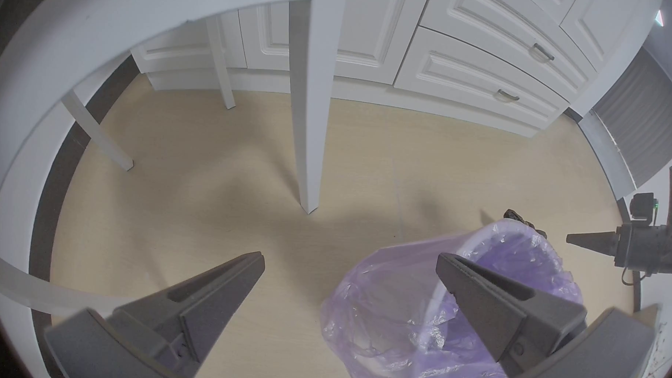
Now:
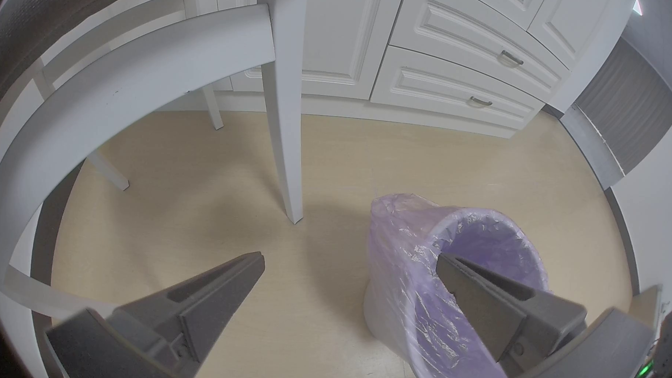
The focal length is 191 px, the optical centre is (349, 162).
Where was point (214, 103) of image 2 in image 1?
[226, 82]
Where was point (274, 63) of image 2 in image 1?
[309, 3]
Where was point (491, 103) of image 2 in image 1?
[518, 98]
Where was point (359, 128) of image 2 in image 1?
[380, 114]
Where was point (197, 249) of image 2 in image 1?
[201, 236]
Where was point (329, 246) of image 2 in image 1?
[345, 240]
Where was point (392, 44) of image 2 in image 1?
[422, 25]
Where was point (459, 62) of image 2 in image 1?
[490, 51]
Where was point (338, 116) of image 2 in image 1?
[358, 101]
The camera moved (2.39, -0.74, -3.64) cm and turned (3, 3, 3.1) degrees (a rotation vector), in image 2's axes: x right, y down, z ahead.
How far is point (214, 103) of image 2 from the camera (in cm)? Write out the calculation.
Match in image 1: (226, 82)
Lens distortion: too large to triangulate
Estimated depth ≈ 43.5 cm
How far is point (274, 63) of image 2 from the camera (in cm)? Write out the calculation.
Match in image 1: (309, 3)
Lens distortion: too large to triangulate
Estimated depth ≈ 12.2 cm
